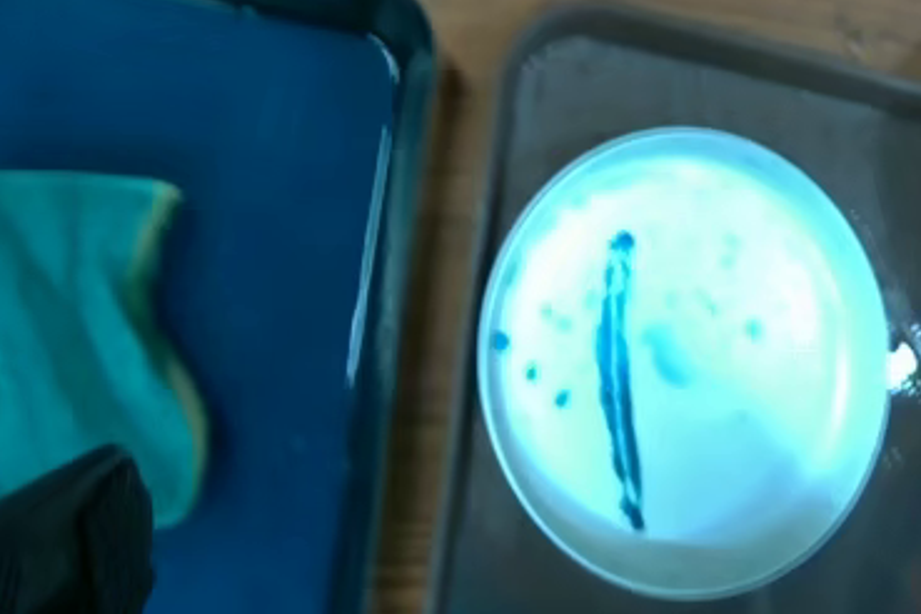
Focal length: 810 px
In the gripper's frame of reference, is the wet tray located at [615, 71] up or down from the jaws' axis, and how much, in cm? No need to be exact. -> 3 centimetres down.
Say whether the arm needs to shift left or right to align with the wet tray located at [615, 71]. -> Right.
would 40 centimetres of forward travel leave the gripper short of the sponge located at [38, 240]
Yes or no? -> No.
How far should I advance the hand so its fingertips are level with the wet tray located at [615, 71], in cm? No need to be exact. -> 27 centimetres.
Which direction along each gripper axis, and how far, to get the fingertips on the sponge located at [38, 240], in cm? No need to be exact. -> 16 centimetres to the left; 5 centimetres down; 15 centimetres forward.
